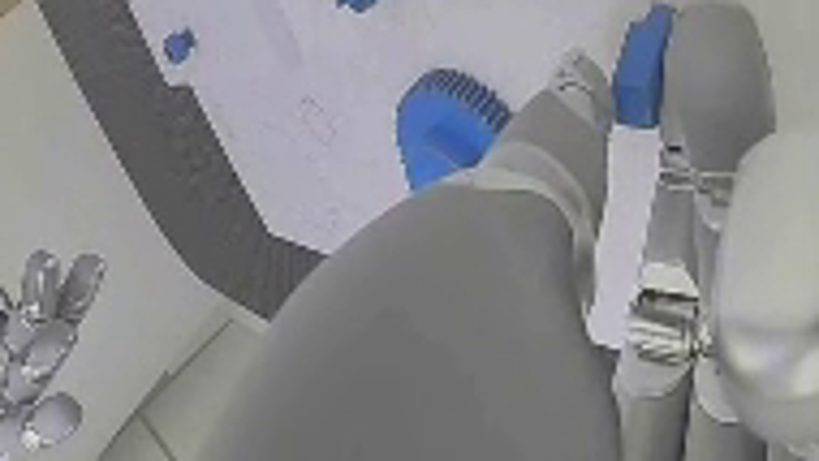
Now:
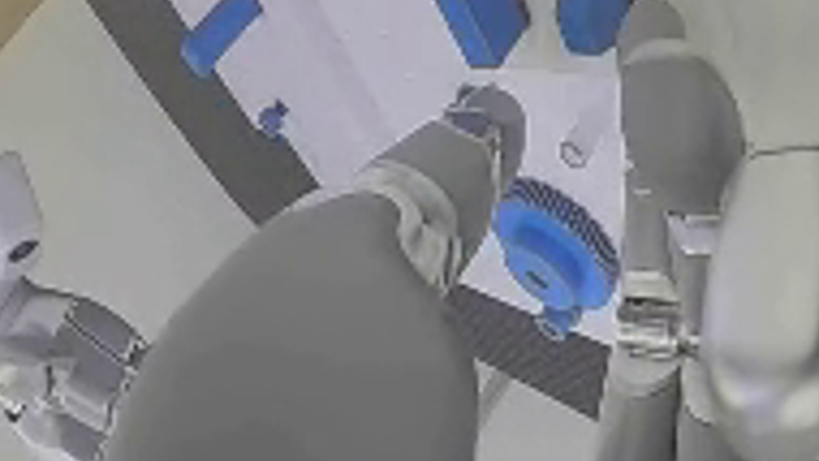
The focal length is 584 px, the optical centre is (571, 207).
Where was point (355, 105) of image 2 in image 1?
[261, 8]
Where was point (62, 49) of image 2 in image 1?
[13, 72]
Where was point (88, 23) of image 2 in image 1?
[41, 50]
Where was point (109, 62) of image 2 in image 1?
[59, 93]
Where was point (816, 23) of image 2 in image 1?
out of view
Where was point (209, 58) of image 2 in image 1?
out of view
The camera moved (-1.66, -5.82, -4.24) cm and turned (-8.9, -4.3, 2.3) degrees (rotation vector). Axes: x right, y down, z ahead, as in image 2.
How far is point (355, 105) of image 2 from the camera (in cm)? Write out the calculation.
In image 1: (261, 8)
Lens distortion: too large to triangulate
Depth ≈ 25.8 cm
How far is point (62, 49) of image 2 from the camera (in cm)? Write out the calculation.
In image 1: (13, 72)
Lens distortion: too large to triangulate
Depth ≈ 110.3 cm
